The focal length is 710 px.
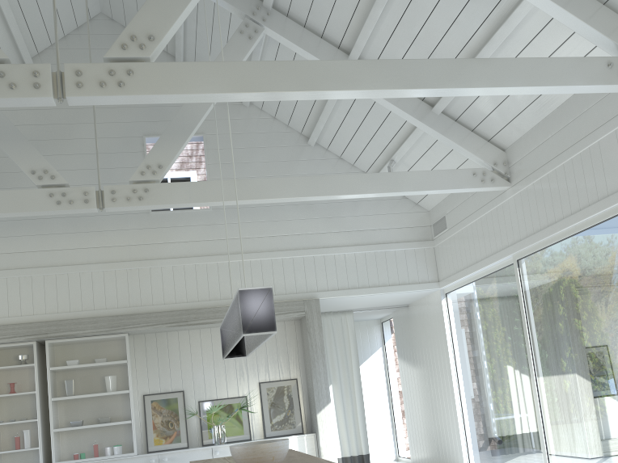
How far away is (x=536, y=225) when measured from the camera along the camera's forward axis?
681 centimetres

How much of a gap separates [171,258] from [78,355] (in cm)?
166

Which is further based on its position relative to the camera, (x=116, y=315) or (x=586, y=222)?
(x=116, y=315)

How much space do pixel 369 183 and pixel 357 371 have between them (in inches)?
160

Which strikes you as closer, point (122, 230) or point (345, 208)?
point (122, 230)

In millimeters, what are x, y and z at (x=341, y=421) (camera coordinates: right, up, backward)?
(466, -2703, -9949)

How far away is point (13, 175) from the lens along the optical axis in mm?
8684

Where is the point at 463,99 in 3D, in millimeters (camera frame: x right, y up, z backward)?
(1496, 1264, -7001)

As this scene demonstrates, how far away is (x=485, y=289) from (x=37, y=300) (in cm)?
522

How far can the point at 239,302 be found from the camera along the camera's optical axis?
13.7 feet

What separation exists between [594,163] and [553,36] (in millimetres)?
1066

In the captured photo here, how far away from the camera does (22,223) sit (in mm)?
8560

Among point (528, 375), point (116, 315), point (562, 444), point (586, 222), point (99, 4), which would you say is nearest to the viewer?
point (586, 222)

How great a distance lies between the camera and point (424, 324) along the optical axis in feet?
32.7

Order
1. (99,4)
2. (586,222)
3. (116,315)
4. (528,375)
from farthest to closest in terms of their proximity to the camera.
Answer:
(99,4), (116,315), (528,375), (586,222)

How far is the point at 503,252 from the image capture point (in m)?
7.48

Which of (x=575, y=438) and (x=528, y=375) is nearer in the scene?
(x=575, y=438)

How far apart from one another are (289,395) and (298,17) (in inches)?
178

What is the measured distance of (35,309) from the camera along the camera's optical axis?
8344 mm

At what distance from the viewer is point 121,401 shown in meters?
8.71

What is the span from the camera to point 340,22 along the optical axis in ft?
22.8

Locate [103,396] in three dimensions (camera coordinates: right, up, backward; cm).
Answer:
(-250, -201, -859)

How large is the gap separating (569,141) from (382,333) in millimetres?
6547
